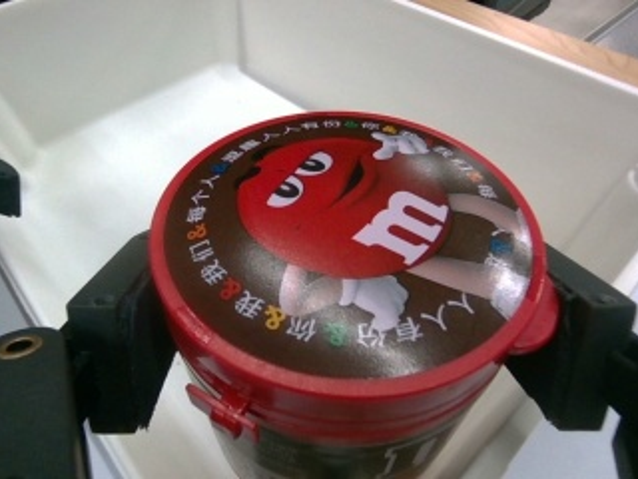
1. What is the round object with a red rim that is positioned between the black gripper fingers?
It is an M&M's candy container with a lid.
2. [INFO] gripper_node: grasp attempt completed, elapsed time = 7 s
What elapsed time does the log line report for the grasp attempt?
The log line reports an elapsed time of 7 s.
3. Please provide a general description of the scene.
A round candy container with a red-rimmed lid is positioned between two black gripper fingers. Behind and beneath it is a white, open bin with raised sides. A strip of wood-coloured surface is visible beyond the bin at the upper right.
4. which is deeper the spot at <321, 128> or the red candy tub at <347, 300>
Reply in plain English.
Farther: the spot at <321, 128>
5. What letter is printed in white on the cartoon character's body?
A white lowercase letter "m" is printed on the character's body.
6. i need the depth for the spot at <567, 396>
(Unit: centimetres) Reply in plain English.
It's about 7.5 centimeters away.
